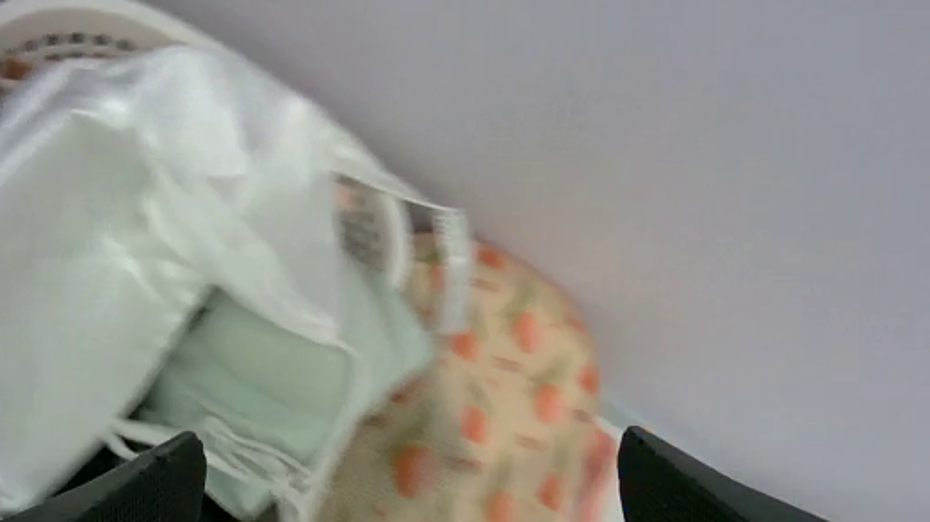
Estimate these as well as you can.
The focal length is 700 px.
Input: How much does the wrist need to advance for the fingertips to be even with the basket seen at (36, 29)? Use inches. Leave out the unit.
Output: 9.3
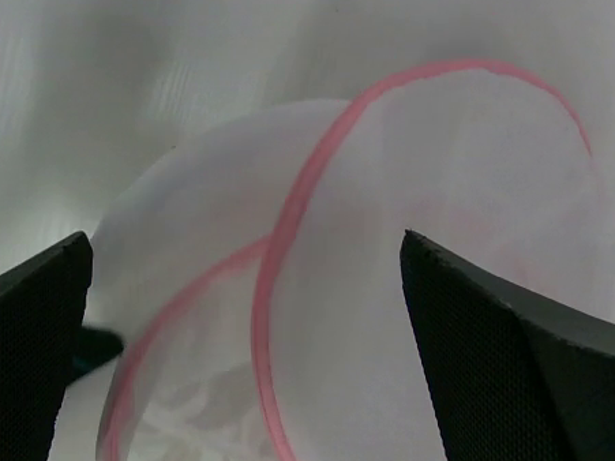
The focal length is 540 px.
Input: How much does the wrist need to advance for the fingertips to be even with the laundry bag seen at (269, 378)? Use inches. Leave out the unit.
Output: 0.5
